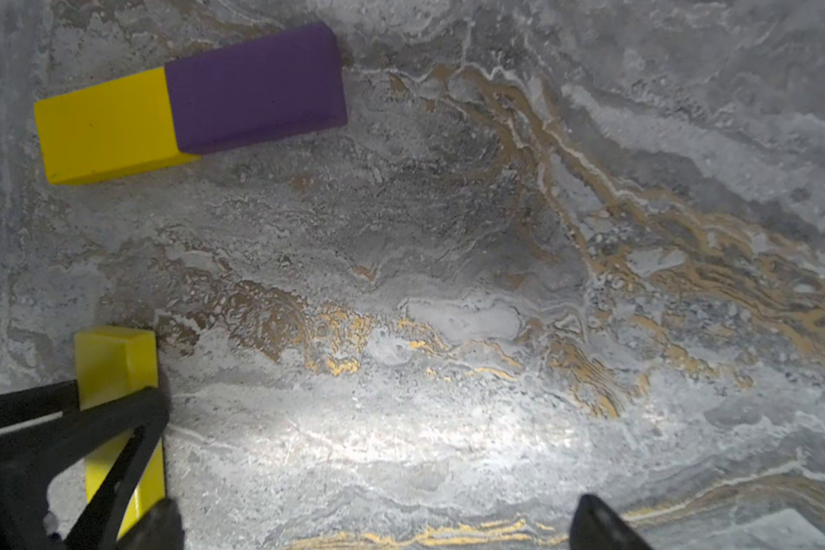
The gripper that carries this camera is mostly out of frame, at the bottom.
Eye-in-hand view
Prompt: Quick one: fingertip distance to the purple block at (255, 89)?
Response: My estimate: 13.0 centimeters.

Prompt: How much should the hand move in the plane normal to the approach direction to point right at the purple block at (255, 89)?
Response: You'd move 4.4 centimeters to the left and 6.5 centimeters up.

